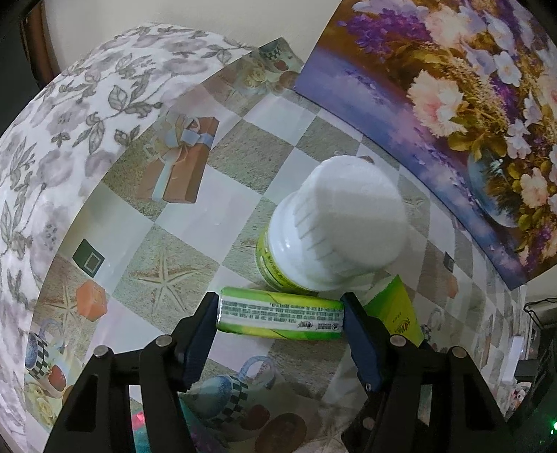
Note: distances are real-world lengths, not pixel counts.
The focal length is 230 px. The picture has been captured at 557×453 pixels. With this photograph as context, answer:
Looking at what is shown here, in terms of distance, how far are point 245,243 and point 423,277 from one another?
19.4 centimetres

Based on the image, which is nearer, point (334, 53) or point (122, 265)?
point (122, 265)

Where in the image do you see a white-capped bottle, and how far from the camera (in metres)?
[337, 232], 0.078 metres

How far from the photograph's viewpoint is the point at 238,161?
19.3 cm

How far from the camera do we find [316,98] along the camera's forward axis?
0.800ft

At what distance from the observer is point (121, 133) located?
0.172m

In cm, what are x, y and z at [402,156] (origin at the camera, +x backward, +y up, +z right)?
(-24.9, 9.2, 15.8)

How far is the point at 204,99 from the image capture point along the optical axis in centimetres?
19.3

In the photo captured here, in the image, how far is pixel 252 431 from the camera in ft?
0.400

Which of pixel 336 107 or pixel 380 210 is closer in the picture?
pixel 380 210

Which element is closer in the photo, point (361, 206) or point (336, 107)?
point (361, 206)

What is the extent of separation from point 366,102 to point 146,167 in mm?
241

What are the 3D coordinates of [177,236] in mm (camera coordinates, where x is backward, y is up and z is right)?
(-159, -7, -76)

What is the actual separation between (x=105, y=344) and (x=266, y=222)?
16.3 centimetres

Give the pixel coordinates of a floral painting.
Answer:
(463,114)

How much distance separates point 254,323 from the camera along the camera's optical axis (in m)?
0.100

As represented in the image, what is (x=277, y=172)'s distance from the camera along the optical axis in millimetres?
201

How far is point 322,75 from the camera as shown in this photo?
0.218 meters
